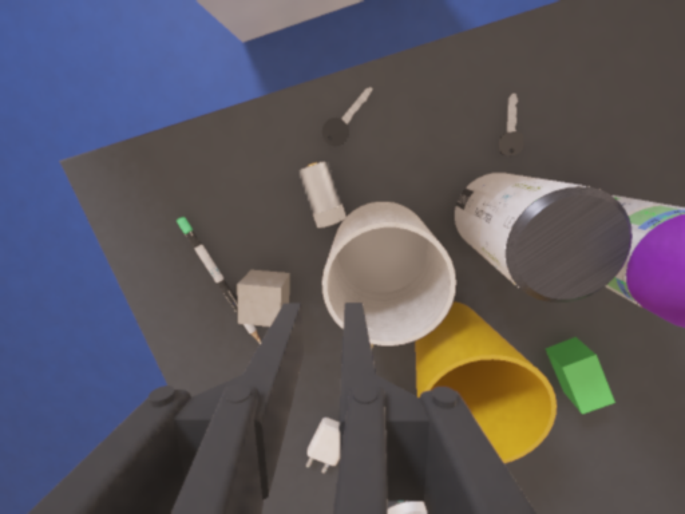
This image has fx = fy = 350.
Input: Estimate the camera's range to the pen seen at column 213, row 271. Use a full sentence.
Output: The depth at the pen seen at column 213, row 271 is 326 mm.
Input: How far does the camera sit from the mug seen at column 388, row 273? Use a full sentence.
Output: The mug seen at column 388, row 273 has a depth from the camera of 320 mm.
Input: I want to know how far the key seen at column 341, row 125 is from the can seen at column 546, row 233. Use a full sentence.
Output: Going straight from the key seen at column 341, row 125 to the can seen at column 546, row 233 covers 178 mm.
